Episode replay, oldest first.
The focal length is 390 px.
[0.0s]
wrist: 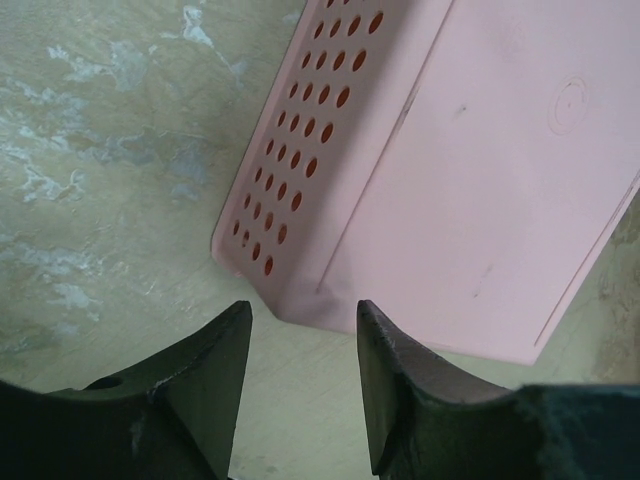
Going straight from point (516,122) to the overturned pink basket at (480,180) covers 2.8 centimetres.
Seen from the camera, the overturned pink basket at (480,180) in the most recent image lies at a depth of 16.6 centimetres.
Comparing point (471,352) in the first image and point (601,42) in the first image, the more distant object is point (471,352) in the first image.
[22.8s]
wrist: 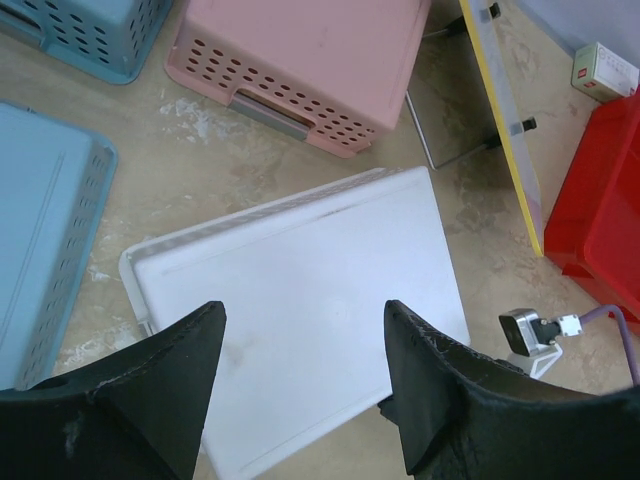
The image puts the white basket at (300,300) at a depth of 31.3 centimetres.
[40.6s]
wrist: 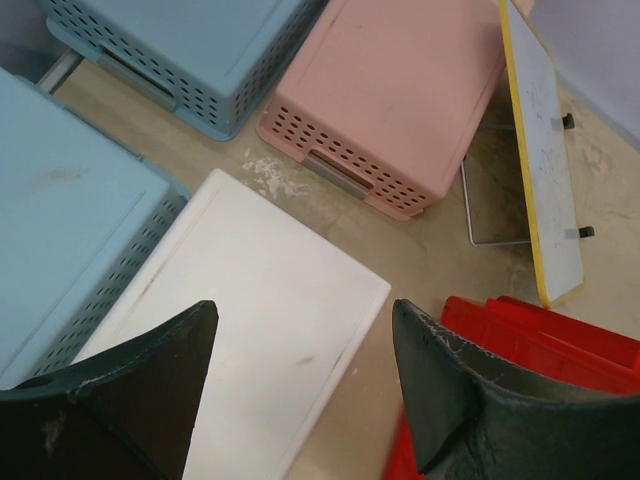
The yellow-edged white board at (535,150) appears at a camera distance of 36.3 centimetres.
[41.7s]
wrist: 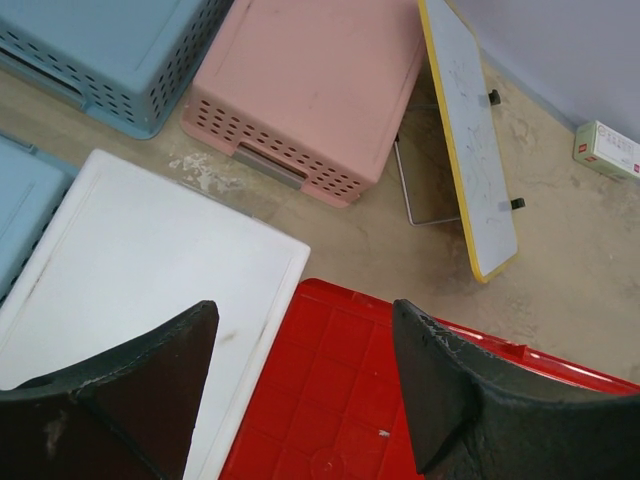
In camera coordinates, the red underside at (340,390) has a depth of 32.7 centimetres.
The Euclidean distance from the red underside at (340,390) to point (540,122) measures 50.8 centimetres.
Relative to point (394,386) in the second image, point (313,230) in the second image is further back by 18.6 centimetres.
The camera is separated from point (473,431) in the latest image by 7.3 centimetres.
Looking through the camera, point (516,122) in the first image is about 16.3 centimetres away.
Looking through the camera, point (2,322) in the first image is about 18.5 centimetres away.
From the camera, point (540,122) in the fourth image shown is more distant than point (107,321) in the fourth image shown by 29.4 centimetres.
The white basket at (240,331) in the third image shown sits 31.8 centimetres from the camera.
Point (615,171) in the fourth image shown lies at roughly 60.0 centimetres from the camera.
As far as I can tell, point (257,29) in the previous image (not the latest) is 34.3 centimetres from the camera.
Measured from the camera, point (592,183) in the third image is 53.8 centimetres away.
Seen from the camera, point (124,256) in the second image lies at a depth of 33.0 centimetres.
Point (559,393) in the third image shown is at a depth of 6.3 centimetres.
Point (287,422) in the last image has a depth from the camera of 32.4 centimetres.
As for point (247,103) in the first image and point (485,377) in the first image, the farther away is point (485,377) in the first image.
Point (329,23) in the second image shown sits 31.5 centimetres from the camera.
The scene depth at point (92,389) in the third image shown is 6.7 centimetres.
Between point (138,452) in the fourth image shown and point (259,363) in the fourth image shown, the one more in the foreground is point (138,452) in the fourth image shown.
